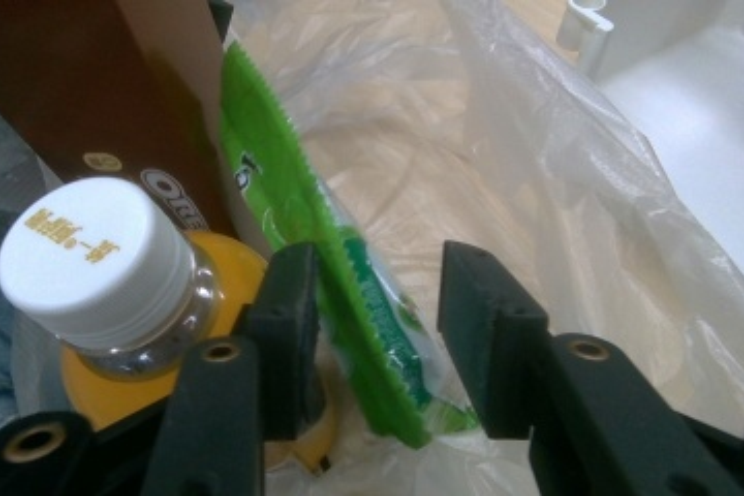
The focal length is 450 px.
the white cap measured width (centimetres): 3.2
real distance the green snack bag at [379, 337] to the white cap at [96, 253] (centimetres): 6.9
